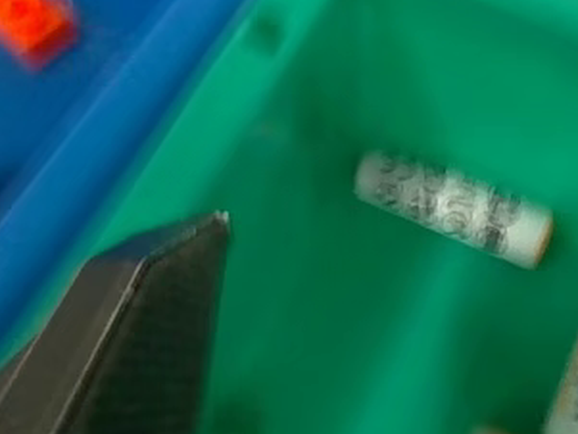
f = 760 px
Which one is deeper in the image, the green bin at <400, 27> or the point at <219, 275>?
=> The green bin at <400, 27>.
Which one is deeper in the image, the point at <204, 287> or the point at <498, 396>?
=> The point at <498, 396>.
Using depth, how far is the green bin at <400, 27> from the point at <498, 396>? Spell it out.
=> Nine centimetres.
Work out how far the point at <546, 360> is from the point at <392, 352>. Spell it out.
=> Four centimetres.
How far does the point at <361, 356> lie from the point of view of this shot? Spell it out.
=> Eighteen centimetres.
